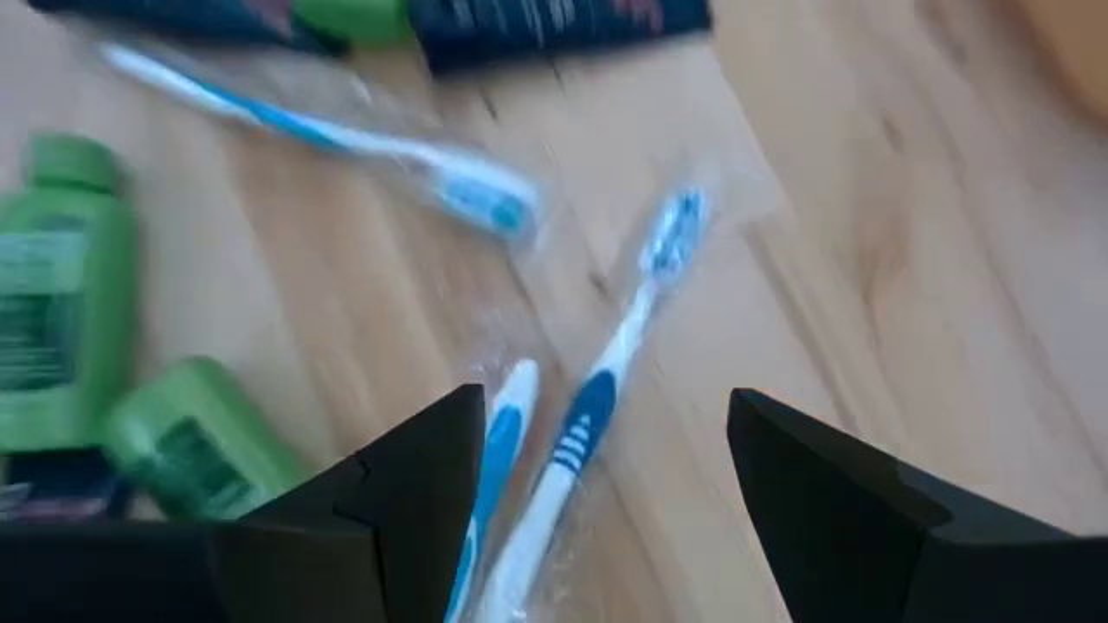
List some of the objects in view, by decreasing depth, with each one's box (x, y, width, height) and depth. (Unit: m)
blue white toothbrush: [99, 43, 441, 198]; 0.185 m
blue white toothbrush: [476, 187, 232, 436]; 0.184 m
blue white toothbrush: [445, 360, 95, 263]; 0.180 m
green bottle: [0, 133, 137, 319]; 0.171 m
green bottle: [104, 356, 204, 165]; 0.163 m

